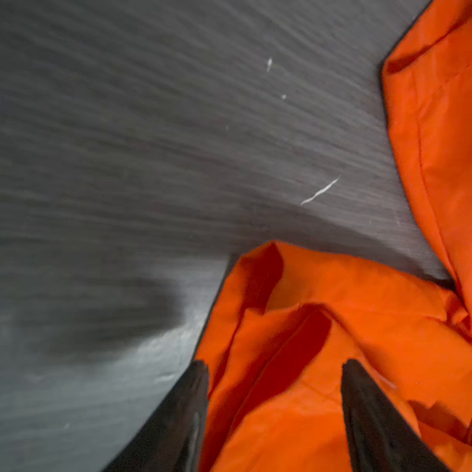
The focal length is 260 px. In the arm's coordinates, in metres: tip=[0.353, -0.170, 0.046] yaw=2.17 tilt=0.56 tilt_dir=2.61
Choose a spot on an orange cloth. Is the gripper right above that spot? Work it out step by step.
Orange cloth: pixel (272, 323)
Going straight down, the gripper lands at: (240, 339)
Error right in the picture ≈ 0.014 m
Error up in the picture ≈ 0.003 m
Picture right, in the arm's axes = (cos(yaw), sin(yaw)) = (cos(2.17), sin(2.17)) = (-0.564, 0.826)
Picture up, in the arm's axes = (-sin(yaw), cos(yaw)) = (-0.826, -0.564)
Move = error right · picture right + error up · picture up = 0.014 · (-0.564, 0.826) + 0.003 · (-0.826, -0.564) = (-0.010, 0.010) m
New position = tip + move = (0.353, -0.170) + (-0.010, 0.010) = (0.343, -0.160) m
Distance to move = √((-0.010)² + 0.010²) = 0.014 m
Lined up (within 0.02 m)? 0.014 < 0.02, so yes
